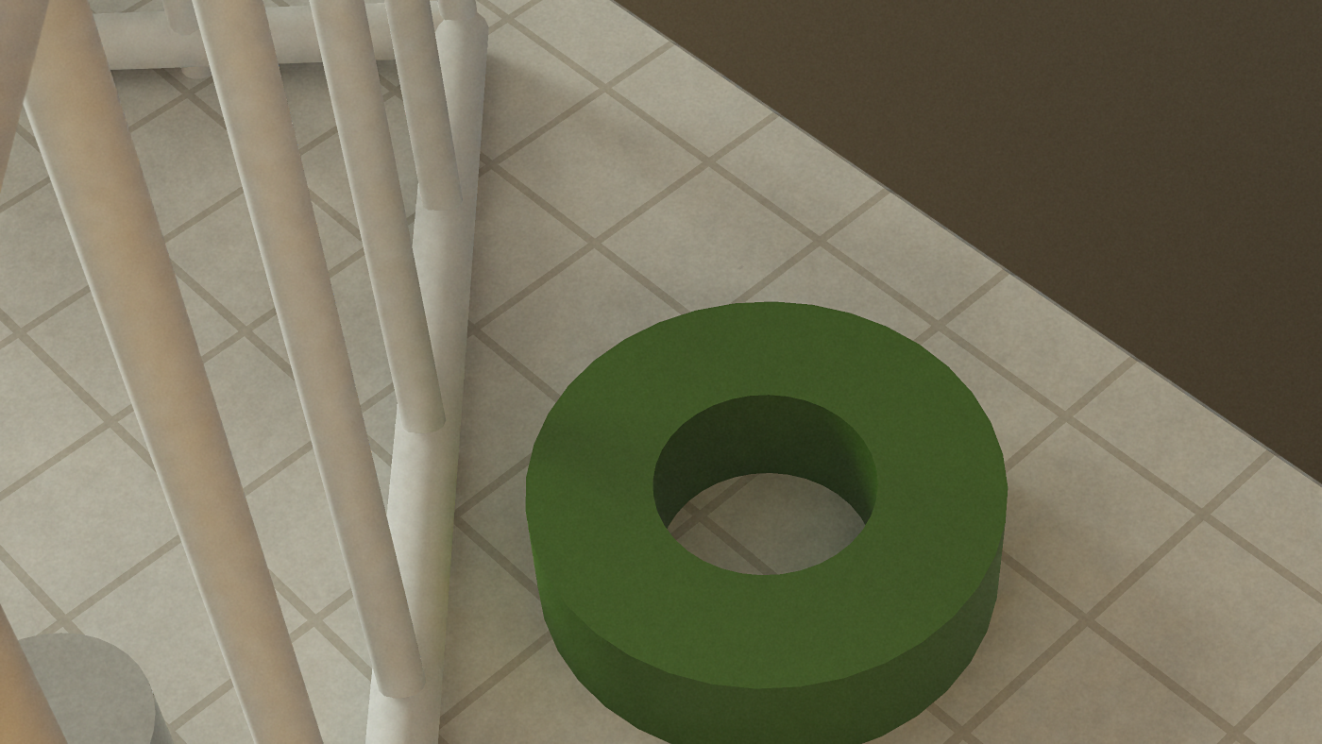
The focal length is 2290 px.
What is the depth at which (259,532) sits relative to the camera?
1.143ft

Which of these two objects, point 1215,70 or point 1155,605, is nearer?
point 1155,605

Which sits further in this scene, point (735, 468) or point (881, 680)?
point (735, 468)

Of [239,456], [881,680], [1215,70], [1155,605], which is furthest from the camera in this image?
[1215,70]

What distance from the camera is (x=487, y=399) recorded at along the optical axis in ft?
1.190

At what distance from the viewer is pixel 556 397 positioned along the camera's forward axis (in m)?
0.362

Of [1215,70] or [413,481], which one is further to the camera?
[1215,70]

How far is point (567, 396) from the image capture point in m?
0.338

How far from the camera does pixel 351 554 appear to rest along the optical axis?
11.37 inches

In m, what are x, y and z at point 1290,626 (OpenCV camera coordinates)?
(0.090, 0.036, 0.329)

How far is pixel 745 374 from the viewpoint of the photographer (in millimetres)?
339

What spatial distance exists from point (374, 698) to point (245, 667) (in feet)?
0.313

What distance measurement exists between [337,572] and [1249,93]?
451 millimetres

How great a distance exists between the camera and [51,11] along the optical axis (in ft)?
0.521

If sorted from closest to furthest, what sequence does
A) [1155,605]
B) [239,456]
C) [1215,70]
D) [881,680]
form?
[881,680], [1155,605], [239,456], [1215,70]

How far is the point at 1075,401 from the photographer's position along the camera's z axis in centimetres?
35.7

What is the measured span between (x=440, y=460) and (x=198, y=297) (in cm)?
6.3

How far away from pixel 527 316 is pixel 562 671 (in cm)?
6.8

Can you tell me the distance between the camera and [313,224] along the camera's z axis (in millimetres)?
246

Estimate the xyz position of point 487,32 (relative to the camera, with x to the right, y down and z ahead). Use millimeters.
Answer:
(-31, -60, 407)

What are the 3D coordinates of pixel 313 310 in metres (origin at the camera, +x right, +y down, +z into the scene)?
(-0.038, -0.007, 0.253)

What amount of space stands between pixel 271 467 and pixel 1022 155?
1.673 ft

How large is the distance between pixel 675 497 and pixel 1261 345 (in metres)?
0.481
